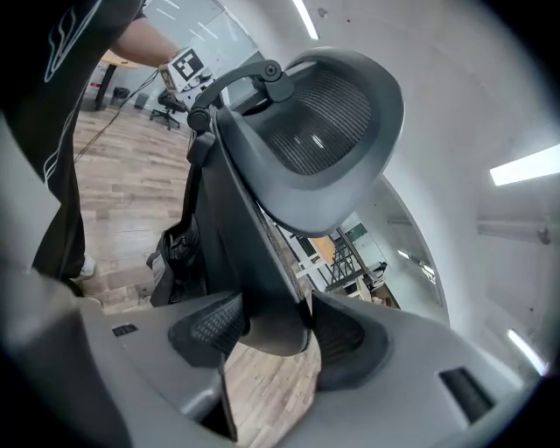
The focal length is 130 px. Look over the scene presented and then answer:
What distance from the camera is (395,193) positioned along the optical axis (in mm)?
1892

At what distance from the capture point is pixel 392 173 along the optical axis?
6.003 feet

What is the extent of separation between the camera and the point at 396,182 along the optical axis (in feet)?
5.935

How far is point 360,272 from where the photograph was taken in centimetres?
213.3

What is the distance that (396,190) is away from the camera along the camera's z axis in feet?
5.961
